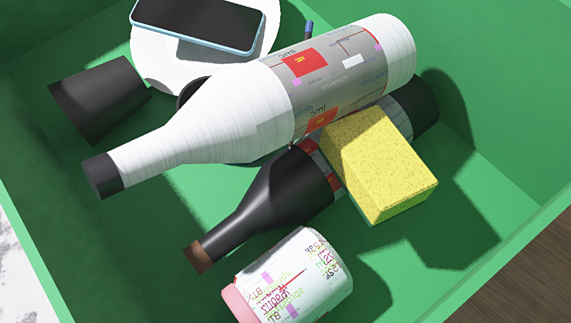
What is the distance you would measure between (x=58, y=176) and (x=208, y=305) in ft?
0.67

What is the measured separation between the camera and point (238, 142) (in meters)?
0.34

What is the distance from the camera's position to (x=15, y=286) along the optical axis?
144.9 cm

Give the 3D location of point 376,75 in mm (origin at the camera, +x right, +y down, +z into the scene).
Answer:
(80, -76, 401)

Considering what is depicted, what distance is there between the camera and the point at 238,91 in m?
0.34

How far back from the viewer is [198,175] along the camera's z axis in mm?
531

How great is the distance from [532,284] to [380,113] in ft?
0.77

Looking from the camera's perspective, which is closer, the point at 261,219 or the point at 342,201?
the point at 261,219

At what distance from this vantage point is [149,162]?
321mm

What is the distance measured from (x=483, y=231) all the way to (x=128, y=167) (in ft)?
1.19

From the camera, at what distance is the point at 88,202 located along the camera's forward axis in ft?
1.71

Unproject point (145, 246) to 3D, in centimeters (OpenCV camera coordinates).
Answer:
(-15.2, 9.2, 49.4)

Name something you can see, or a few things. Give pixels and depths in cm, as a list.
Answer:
- cup [101, 97]: 50.4 cm
- sponge [376, 165]: 39.1 cm
- bottle [305, 179]: 43.9 cm

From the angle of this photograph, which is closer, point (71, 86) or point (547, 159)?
point (547, 159)

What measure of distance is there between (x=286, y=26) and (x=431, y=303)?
1.314 ft

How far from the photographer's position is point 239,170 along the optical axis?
0.53 metres

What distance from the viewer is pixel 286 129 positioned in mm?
360

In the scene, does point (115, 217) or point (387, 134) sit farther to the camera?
point (115, 217)
